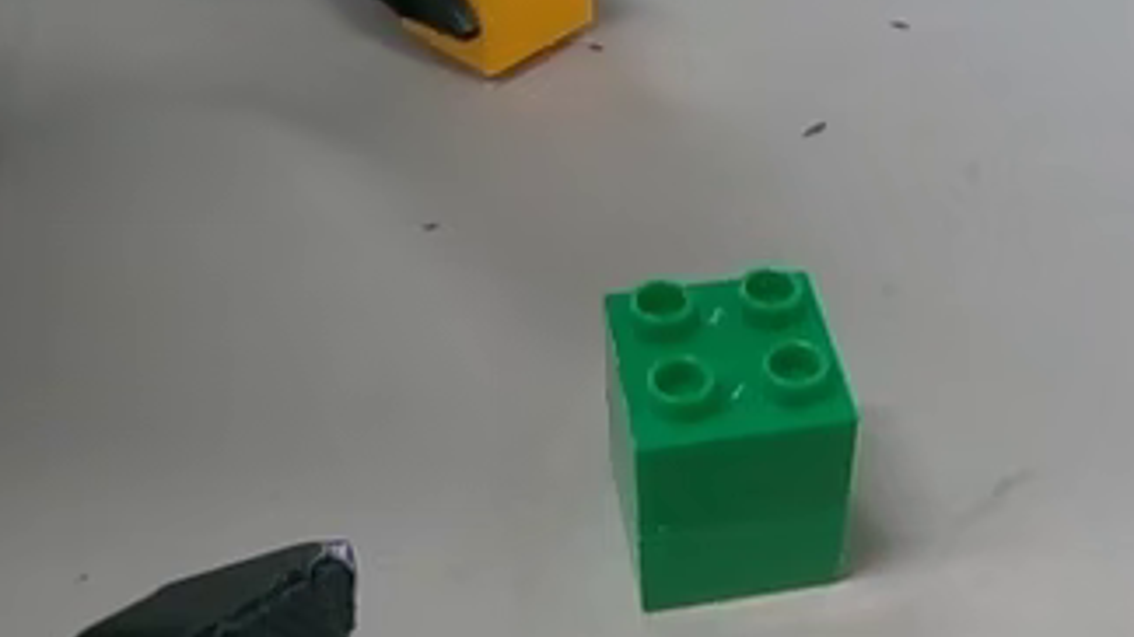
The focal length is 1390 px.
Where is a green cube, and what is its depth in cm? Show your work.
Position in the image: (729, 390)
Edge pixels: (718, 285), (751, 591)
Size in the image = sqrt((751 - 718)^2 + (591 - 285)^2) = 308 px
True size: about 4.3 cm
Distance from the camera = focal length * true size / size in the image = 1390 * 4.3 / 308 = 19.4 cm
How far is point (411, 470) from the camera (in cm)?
21.1
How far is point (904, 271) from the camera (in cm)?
24.1
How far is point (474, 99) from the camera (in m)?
0.271
